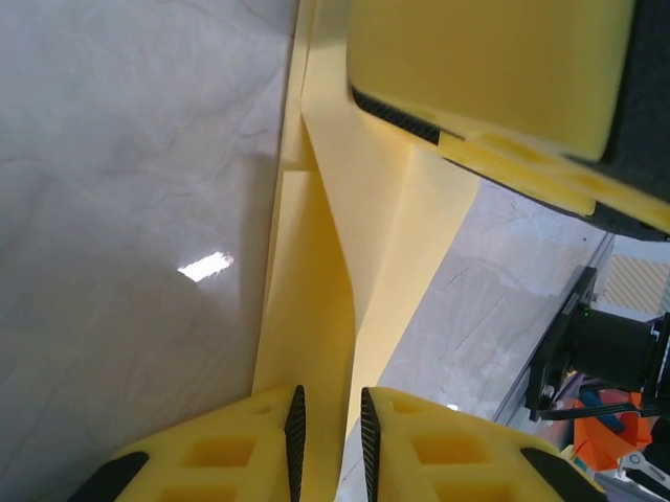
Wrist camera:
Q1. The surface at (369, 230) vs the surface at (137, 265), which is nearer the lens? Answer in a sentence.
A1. Looking at the surface at (369, 230) and the surface at (137, 265), what sits nearer the lens is the surface at (137, 265).

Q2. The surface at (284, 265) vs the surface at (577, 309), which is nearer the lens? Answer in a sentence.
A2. Looking at the surface at (284, 265) and the surface at (577, 309), what sits nearer the lens is the surface at (284, 265).

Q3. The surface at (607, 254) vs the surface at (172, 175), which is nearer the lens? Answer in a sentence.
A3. Looking at the surface at (607, 254) and the surface at (172, 175), what sits nearer the lens is the surface at (172, 175).

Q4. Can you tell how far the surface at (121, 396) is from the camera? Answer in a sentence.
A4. Along the camera's viewing axis, the surface at (121, 396) is 6.5 cm out.

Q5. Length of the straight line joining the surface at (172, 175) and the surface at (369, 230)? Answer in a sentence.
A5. The 3D distance between the surface at (172, 175) and the surface at (369, 230) comes to 5.4 cm.

